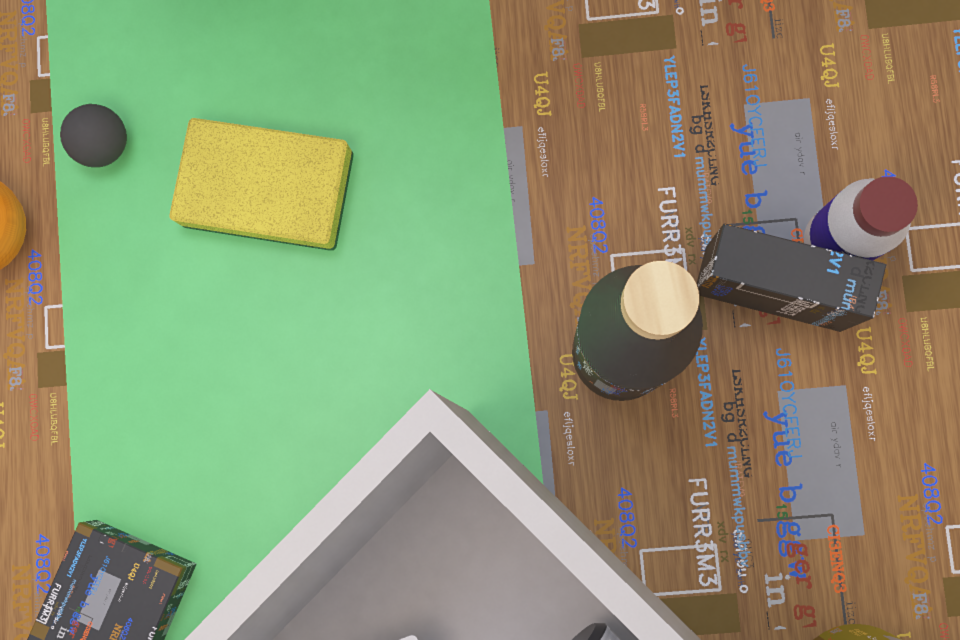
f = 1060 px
> distance from camera to the ball near column 93, row 135?
A) 65.2 cm
B) 20.8 cm
C) 36.8 cm
A)
> For this image, determine the depth of the point at column 391, row 563.
A) 40.0 cm
B) 64.3 cm
B)
> Which is nearer to us in this shot, the bottle near column 865, row 218 or the point at column 578, row 151?
A) the point at column 578, row 151
B) the bottle near column 865, row 218
B)
> Give me the range from the camera to the box near column 790, row 278.
A) 173.3 cm
B) 58.5 cm
C) 100.7 cm
D) 298.3 cm
B)
